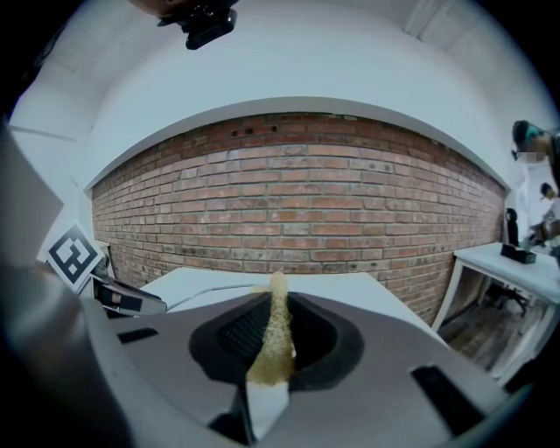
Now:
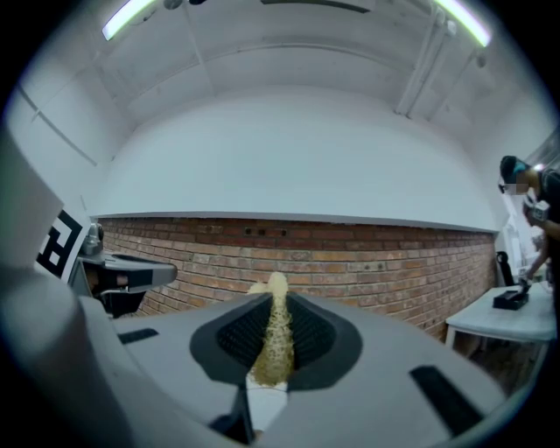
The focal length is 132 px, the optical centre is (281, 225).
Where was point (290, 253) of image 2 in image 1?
[283, 148]
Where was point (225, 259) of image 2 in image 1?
[212, 167]
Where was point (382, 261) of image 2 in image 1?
[389, 162]
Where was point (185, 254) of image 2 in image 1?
[173, 175]
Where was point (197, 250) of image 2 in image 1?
[184, 167]
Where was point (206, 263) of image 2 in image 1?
[195, 176]
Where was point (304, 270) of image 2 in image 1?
[300, 165]
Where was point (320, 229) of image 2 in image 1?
[316, 123]
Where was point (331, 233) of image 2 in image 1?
[328, 126]
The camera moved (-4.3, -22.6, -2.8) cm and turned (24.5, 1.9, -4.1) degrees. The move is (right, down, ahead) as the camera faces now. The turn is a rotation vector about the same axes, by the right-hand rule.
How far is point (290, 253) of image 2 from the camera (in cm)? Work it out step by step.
In image 1: (283, 148)
Lens distortion: too large to triangulate
Depth ≈ 65.4 cm
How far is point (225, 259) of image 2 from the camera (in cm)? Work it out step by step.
In image 1: (212, 167)
Lens distortion: too large to triangulate
Depth ≈ 65.4 cm
